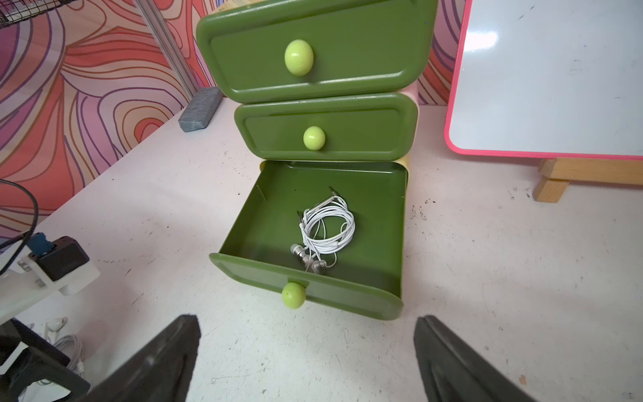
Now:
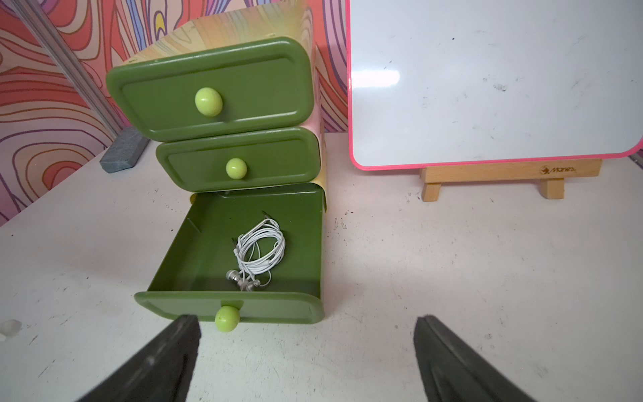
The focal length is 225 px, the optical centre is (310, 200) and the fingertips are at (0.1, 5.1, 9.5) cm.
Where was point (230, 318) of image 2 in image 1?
[297, 296]
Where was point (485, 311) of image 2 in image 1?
[624, 359]
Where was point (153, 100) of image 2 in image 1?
[240, 55]
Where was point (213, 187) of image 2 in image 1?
[286, 156]
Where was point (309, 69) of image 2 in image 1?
[433, 14]
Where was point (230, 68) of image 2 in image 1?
[330, 15]
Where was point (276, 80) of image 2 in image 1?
[384, 31]
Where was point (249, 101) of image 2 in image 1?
[345, 58]
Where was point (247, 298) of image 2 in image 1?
[314, 279]
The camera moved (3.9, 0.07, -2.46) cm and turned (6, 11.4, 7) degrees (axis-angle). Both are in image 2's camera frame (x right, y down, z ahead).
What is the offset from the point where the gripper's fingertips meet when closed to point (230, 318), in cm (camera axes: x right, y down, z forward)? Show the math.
In image 1: (297, 296)
Lens distortion: small
Without the rotation = (297, 296) rotated by (-6, -11.4, -7) degrees = (264, 332)
Disparity in x = 264 - 230 = 34 px
Pixels from centre = 264 - 310 = -46 px
Depth = (focal length * move right - pixels from centre * move ahead) / disparity = (225 * 3.9 - (-46) * (-2.46)) / 34 = (877.5 - 113.16) / 34 = 764.34 / 34 = 22.5 cm
Right of the camera ~ -7.9 cm
Down from the camera ~ 11.0 cm
From the fingertips = (right, down, depth) - fingertips = (-7.9, 11.0, 22.5) - (0.1, 5.1, 9.5) = (-8.0, 5.9, 13.0) cm
Between the fingers? no
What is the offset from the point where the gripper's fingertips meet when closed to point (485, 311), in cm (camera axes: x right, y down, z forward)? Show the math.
In image 1: (624, 359)
Lens distortion: small
Without the rotation = (624, 359) rotated by (-6, -11.4, -7) degrees = (547, 324)
Disparity in x = 547 - 485 = 62 px
Pixels from centre = 547 - 310 = 237 px
Depth = (focal length * move right - pixels from centre * move ahead) / disparity = (225 * 3.9 - 237 * (-2.46)) / 62 = (877.5 - (-583.02)) / 62 = 1460.52 / 62 = 23.6 cm
Right of the camera ~ 18.4 cm
Down from the camera ~ 10.8 cm
From the fingertips = (right, down, depth) - fingertips = (18.4, 10.8, 23.6) - (0.1, 5.1, 9.5) = (18.3, 5.7, 14.1) cm
Between the fingers? no
